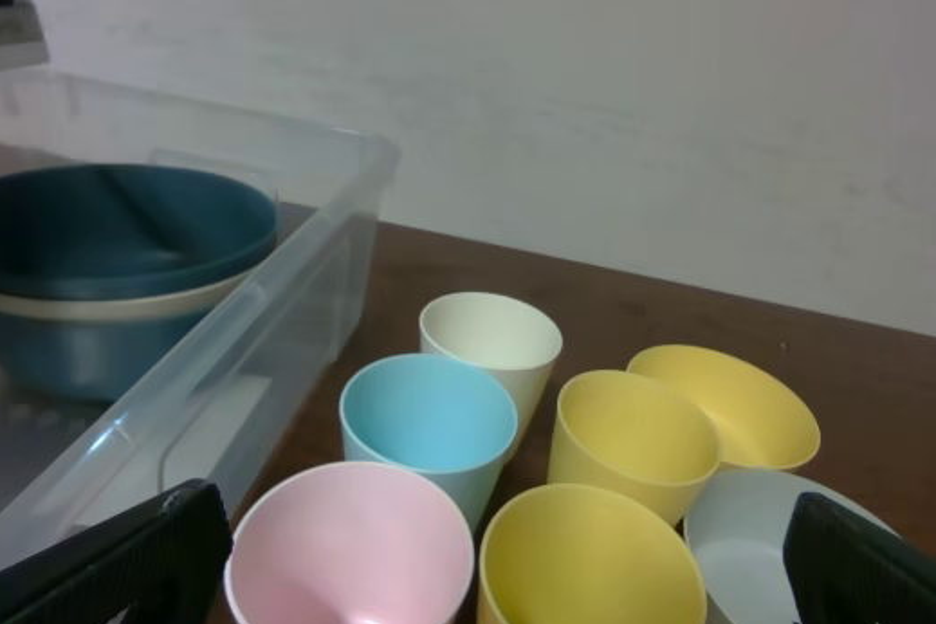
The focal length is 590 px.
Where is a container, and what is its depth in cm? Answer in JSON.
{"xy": [188, 390], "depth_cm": 17.3}
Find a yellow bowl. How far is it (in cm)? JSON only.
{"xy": [765, 422], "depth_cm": 39.0}
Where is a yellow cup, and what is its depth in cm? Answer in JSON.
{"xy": [633, 440], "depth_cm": 31.1}
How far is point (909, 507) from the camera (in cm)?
37.4
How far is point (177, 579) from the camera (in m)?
0.084
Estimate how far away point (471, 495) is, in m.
0.240
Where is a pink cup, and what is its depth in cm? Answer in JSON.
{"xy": [348, 570], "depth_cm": 23.8}
